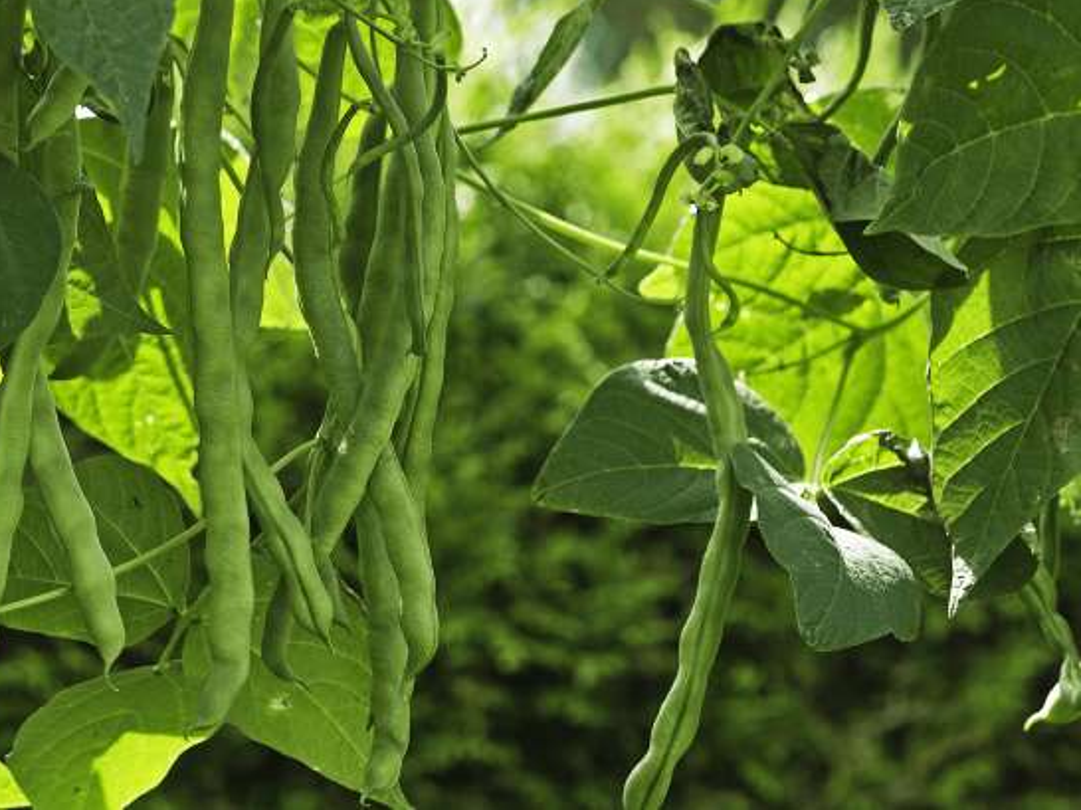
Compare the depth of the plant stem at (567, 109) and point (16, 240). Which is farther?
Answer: plant stem at (567, 109)
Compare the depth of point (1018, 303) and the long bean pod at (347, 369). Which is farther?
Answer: point (1018, 303)
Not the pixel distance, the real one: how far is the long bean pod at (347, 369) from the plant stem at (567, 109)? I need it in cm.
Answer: 17.7
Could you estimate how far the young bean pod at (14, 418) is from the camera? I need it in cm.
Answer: 72.1
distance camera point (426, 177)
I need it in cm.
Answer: 75.7
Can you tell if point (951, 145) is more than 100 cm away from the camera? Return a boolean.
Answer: false
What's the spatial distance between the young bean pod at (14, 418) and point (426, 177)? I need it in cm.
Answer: 11.8
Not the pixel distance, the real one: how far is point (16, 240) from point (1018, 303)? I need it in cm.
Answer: 31.7
